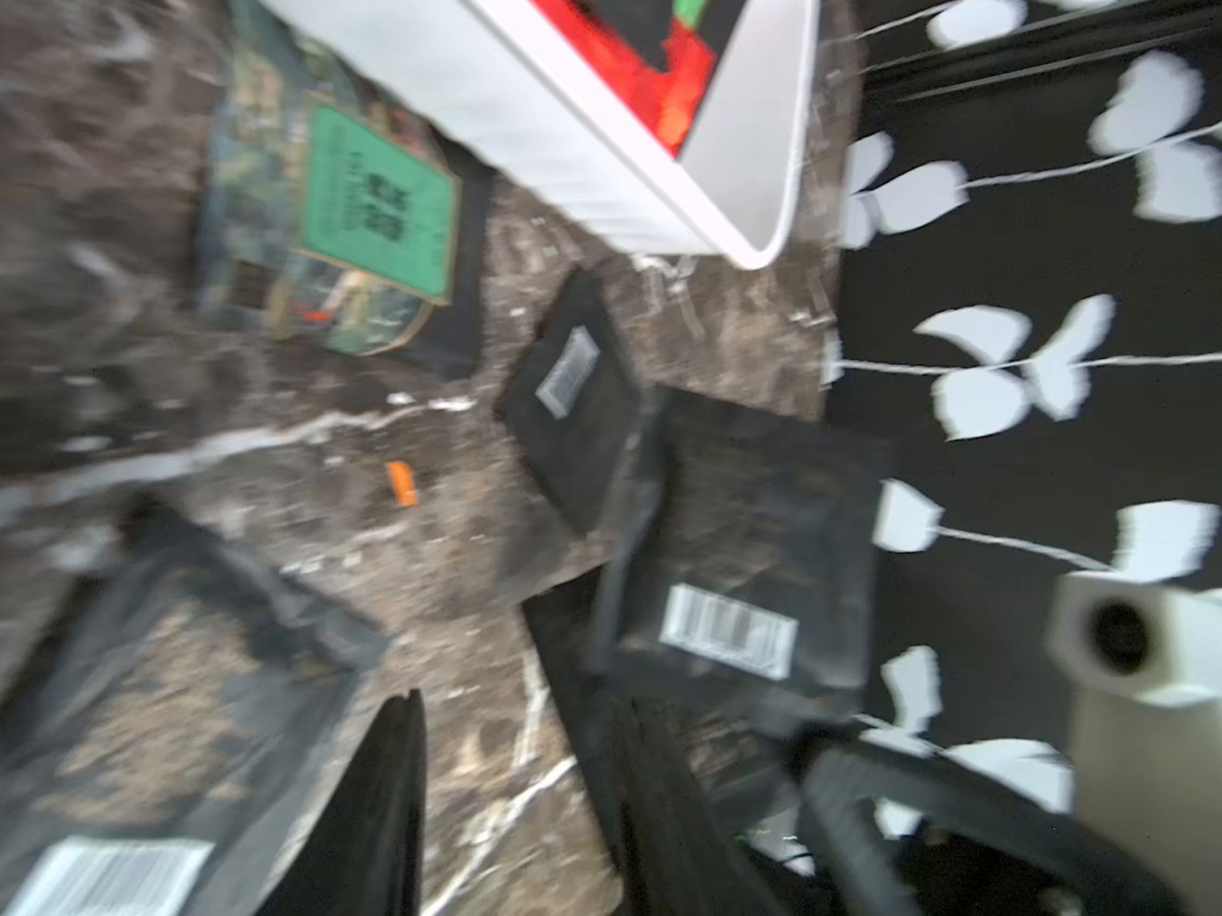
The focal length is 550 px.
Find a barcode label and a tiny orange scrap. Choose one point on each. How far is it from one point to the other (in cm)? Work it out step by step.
Barcode label: at (717, 627), depth ≈ 15.4 cm
Tiny orange scrap: at (397, 468), depth ≈ 16.7 cm
Difference across the image ≈ 10.2 cm
Depth difference = 16.7 − 15.4 = 1.3 cm
Straight-line distance = √(difference across the image² + depth difference²) = √(10.2² + 1.3²) = 10.3 cm
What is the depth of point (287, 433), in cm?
13.9
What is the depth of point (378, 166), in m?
0.15
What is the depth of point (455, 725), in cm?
19.6
